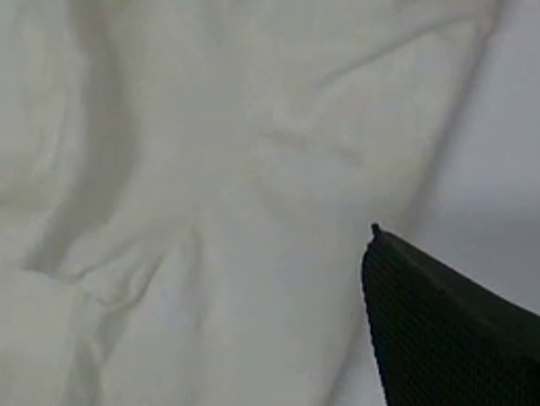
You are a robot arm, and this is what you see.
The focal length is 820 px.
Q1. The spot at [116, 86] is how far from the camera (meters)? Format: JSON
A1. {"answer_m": 0.361}

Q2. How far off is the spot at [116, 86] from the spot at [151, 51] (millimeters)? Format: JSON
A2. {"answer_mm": 23}

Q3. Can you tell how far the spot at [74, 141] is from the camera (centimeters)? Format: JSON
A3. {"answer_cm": 36.1}

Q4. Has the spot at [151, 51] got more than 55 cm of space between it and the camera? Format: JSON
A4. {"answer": false}

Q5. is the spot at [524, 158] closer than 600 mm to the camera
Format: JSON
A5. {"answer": true}

